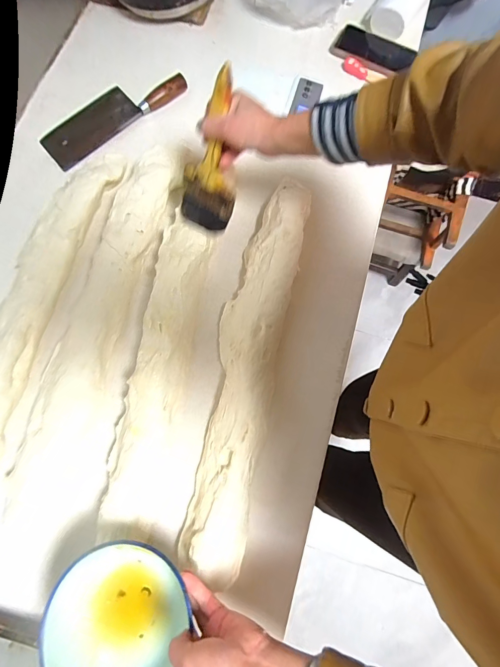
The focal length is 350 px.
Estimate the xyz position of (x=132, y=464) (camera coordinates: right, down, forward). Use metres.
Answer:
(-0.162, 0.179, 0.480)

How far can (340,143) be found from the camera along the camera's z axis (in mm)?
405

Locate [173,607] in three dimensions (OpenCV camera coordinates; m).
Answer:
(-0.091, 0.325, 0.414)

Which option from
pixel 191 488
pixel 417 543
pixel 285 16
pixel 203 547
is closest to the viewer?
pixel 417 543

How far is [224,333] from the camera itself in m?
0.543

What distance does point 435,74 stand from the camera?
319mm

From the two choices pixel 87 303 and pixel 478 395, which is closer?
pixel 478 395

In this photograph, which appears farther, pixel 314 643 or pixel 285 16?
pixel 314 643

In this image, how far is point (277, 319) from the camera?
53.2 centimetres

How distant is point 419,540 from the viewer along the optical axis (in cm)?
26.9

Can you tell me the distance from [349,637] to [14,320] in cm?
135.1

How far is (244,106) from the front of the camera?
0.444 metres

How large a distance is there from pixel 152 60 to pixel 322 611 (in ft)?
5.364

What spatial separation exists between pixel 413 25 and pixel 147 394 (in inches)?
35.10

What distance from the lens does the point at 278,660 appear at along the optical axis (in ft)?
0.999

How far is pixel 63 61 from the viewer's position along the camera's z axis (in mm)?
736

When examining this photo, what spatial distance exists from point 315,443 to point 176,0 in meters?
0.895

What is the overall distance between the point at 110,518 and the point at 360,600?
1.128 m

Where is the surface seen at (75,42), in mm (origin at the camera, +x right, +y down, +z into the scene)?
(-377, -630, 756)

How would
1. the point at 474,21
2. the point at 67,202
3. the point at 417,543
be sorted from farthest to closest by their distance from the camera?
the point at 474,21
the point at 67,202
the point at 417,543

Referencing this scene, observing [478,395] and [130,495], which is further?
[130,495]

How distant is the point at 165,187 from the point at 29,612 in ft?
2.178

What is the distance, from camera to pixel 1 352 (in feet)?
1.697
